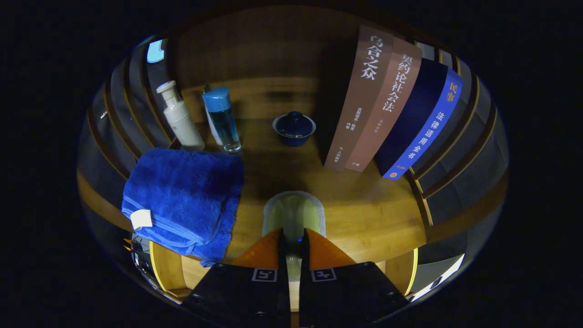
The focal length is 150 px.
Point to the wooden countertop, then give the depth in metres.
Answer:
(364, 214), 0.202 metres

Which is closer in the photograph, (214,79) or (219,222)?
(219,222)

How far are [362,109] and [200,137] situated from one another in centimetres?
28.7

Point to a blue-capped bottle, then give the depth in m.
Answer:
(222, 121), 0.196 m

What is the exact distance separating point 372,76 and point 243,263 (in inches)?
8.32

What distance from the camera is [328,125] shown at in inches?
12.86

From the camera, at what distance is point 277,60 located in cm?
20.1

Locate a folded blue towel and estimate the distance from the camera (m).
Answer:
(182, 200), 0.134 m

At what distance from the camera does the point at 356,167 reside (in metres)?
0.247

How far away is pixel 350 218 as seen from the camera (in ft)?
0.650

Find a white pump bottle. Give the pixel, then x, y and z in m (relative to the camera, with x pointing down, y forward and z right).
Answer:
(180, 118), at (-0.098, 0.179, -0.192)

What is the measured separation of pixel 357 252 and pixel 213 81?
1.428ft

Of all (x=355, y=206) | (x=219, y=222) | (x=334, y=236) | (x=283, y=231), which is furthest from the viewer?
(x=355, y=206)

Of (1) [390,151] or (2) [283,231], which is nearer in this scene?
(2) [283,231]

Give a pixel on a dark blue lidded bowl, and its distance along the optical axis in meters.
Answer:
[294, 128], 0.239 meters

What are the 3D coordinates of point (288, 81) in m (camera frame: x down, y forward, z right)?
(-0.199, 0.244, -0.013)

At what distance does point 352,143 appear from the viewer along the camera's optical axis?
197mm

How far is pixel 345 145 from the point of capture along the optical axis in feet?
0.665

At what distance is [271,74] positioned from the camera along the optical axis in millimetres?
229

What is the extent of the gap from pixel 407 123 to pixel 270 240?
0.808 feet

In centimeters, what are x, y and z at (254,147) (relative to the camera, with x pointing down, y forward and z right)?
(-5.0, 27.6, -7.7)

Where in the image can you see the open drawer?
(159,269)

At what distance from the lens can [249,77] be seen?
230mm
